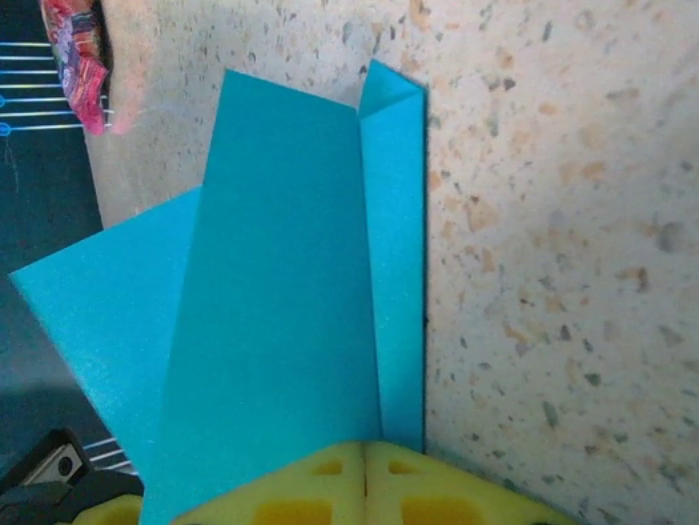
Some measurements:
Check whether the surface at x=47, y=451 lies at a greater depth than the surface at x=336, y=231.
Yes
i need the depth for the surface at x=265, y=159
8.5 cm
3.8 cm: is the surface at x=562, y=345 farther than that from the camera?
Yes
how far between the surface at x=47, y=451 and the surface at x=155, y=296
11.5 cm
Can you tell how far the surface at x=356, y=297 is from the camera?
8.8 cm
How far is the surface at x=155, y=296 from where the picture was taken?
9.3 cm
